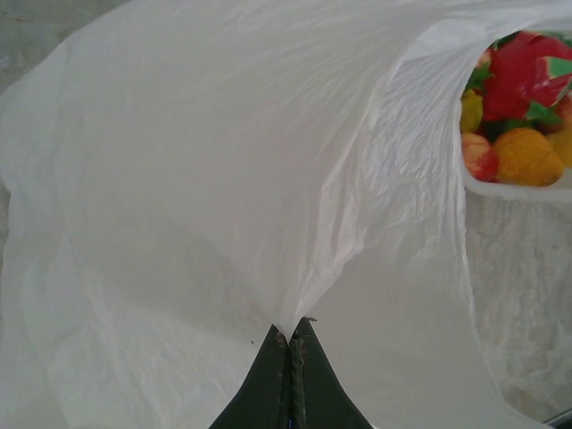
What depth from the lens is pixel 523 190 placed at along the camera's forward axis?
1.231ft

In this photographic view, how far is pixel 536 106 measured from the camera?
37.9cm

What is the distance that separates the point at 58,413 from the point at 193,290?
0.504ft

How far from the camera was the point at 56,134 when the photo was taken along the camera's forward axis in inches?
13.67

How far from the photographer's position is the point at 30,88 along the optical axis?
0.34 meters

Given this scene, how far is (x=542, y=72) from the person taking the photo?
1.207 feet

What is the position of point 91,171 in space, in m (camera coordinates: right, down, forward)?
(-0.192, -0.045, 0.346)

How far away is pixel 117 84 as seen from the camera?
1.180ft

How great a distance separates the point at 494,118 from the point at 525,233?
0.20 metres

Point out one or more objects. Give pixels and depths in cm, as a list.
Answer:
- fake fruits (518, 98): 38.2 cm
- lattice basket (514, 189): 37.2 cm

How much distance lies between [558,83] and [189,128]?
0.40 metres

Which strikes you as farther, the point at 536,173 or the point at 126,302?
the point at 536,173

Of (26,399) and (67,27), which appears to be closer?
(26,399)

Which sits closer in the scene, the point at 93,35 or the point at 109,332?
the point at 109,332

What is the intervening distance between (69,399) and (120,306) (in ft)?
0.29

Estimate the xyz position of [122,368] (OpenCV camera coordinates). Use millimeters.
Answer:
(-150, 141, 322)

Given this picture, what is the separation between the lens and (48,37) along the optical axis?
351 mm

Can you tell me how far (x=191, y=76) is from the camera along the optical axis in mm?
371
